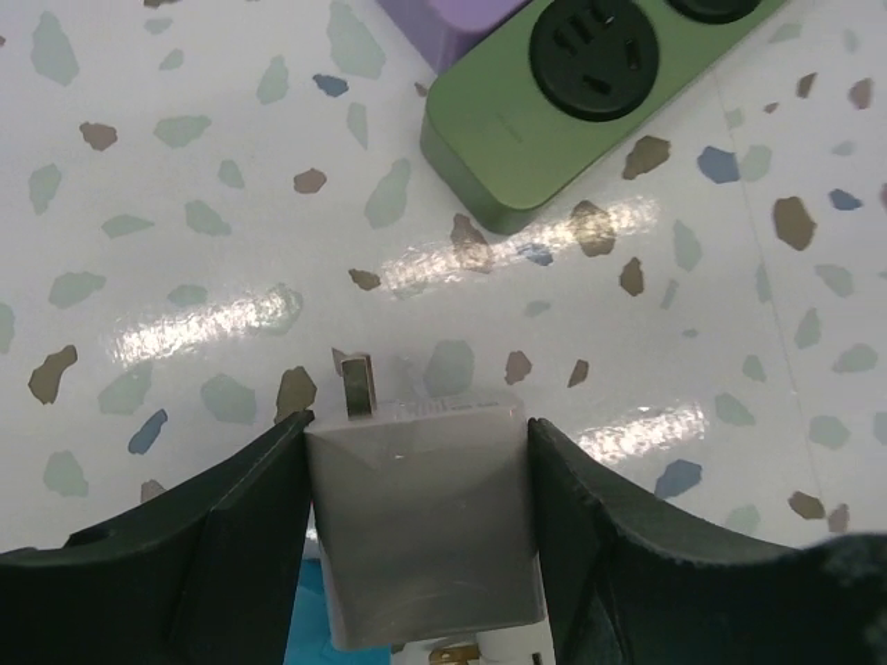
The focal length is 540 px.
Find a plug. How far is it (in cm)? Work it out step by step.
Pixel: (592, 47)
Edges: (530, 60), (657, 60)
Apparent span = 657 - 530 = 127 px
Real span ≈ 3.6 cm
Distance = focal length * real span / apparent span = 540 * 3.6 / 127 = 15.3 cm
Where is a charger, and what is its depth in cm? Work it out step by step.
Pixel: (420, 484)
Edges: (315, 506), (529, 483)
Apparent span = sqrt((529 - 315)^2 + (506 - 483)^2) = 215 px
Real span ≈ 4.9 cm
Distance = focal length * real span / apparent span = 540 * 4.9 / 215 = 12.3 cm
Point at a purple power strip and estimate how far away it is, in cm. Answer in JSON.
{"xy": [445, 28], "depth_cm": 14.8}
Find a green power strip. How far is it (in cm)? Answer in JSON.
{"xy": [503, 146], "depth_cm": 14.6}
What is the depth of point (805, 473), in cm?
18.3
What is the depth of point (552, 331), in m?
0.177
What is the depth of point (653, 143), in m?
0.179
